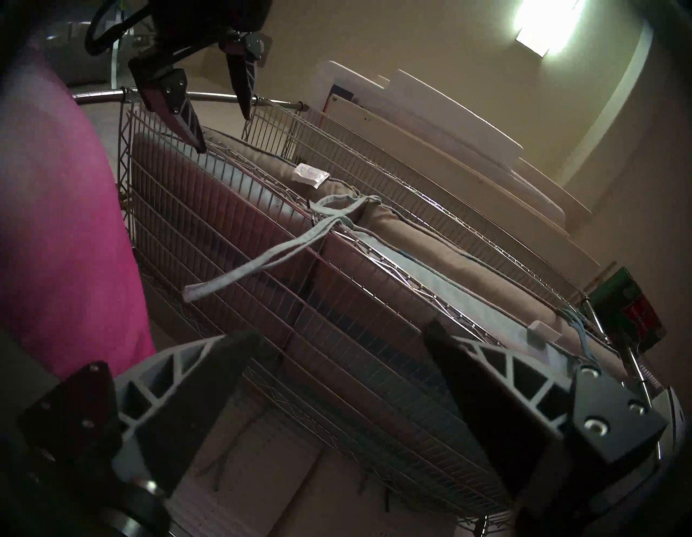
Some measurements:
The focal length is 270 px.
At what distance from the camera does the surface at (396, 280) appear, in millimetres?
315mm

How far is the surface at (389, 114) from me, looking through this camera, in millimetres?
880mm

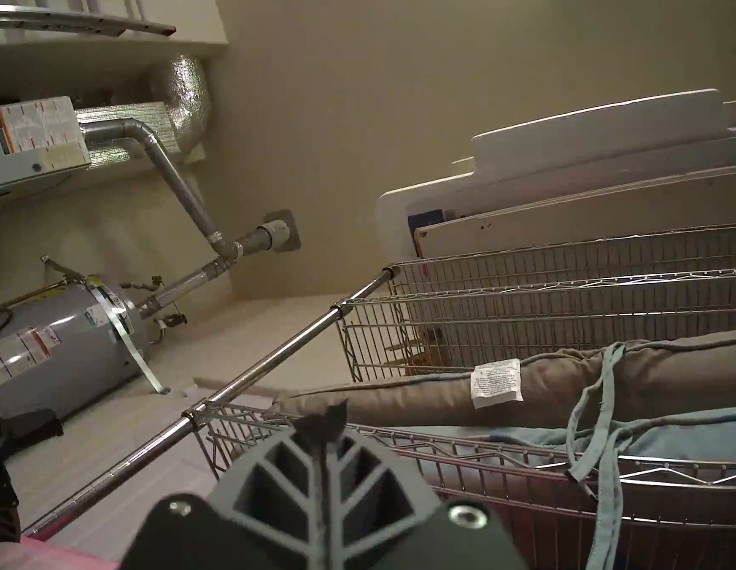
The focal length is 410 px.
At what distance from the camera does the surface at (149, 55) appear, in millimetres?
2229mm

How far is the surface at (111, 414) from me, looking through this camera, in millimetres?
1797mm

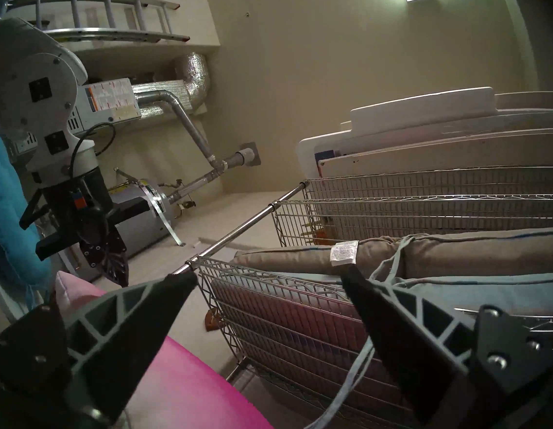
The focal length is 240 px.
At what distance from the camera does the surface at (244, 22) appear, in millimetres?
2153mm

How far is the surface at (263, 187) from me, looking through this camera, in millimetres?
2987mm

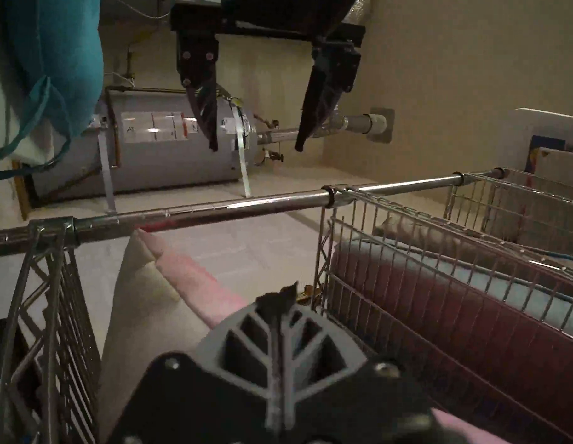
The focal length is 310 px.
At what distance from the camera does the surface at (504, 37) appear, in millimetres?
1670mm

How far is the surface at (466, 97) from me, looking through this camera, in millimetres?
1971mm

